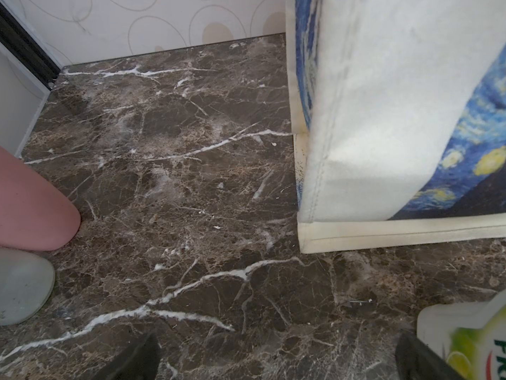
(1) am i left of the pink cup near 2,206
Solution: No
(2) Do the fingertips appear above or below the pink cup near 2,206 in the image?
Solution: Below
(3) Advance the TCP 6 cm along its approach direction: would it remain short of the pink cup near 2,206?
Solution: Yes
